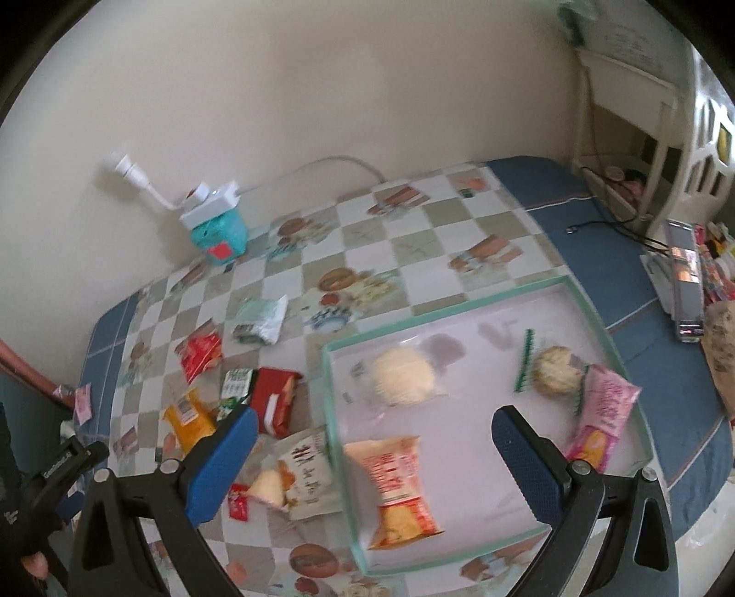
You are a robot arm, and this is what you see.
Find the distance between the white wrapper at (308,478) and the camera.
0.232m
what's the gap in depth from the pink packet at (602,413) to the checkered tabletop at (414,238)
0.212m
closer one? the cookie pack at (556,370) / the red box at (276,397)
The cookie pack
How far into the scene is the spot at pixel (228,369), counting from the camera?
0.341m
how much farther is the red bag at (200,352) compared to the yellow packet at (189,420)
0.046m
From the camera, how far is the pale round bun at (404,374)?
0.240m
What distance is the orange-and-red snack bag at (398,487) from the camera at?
0.191m
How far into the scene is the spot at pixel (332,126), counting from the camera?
0.377m
